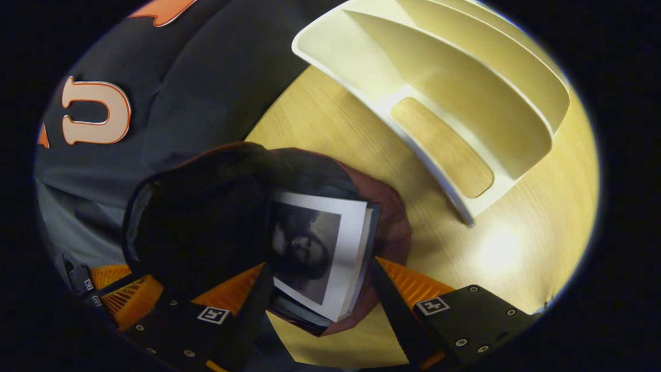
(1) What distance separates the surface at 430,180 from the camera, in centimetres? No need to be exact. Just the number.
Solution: 23
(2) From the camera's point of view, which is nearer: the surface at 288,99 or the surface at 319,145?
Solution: surface at 319,145
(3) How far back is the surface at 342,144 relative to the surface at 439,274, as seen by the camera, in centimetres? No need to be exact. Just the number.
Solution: 13
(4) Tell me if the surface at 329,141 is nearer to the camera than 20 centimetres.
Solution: No.
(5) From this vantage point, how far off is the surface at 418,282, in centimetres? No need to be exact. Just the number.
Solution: 10
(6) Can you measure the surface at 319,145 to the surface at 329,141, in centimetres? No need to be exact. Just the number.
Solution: 2
